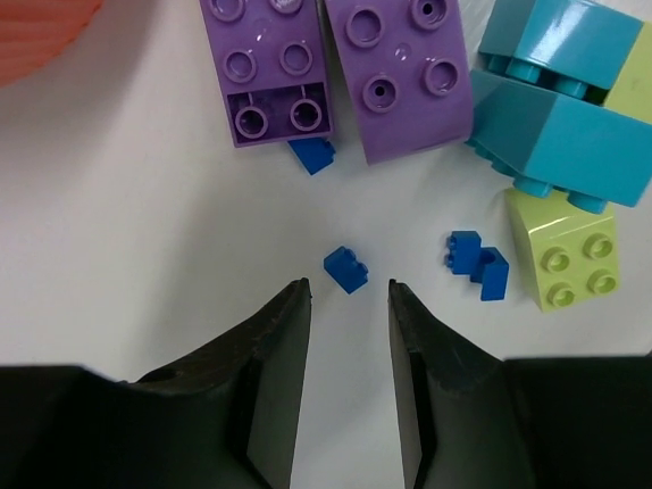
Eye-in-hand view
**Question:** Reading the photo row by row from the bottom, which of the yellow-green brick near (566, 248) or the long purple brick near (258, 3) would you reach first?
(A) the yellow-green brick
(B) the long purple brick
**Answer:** (A)

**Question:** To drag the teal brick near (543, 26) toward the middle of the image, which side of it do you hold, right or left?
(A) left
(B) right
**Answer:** (A)

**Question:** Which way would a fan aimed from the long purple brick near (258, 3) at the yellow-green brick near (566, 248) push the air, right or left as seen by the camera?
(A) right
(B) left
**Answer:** (A)

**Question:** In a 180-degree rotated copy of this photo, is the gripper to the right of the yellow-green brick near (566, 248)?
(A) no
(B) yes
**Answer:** (B)

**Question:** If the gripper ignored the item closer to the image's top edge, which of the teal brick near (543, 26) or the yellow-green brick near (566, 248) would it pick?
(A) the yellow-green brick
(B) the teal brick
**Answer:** (A)

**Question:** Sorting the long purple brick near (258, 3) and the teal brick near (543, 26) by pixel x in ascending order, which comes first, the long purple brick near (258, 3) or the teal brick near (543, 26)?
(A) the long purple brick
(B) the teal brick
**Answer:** (A)

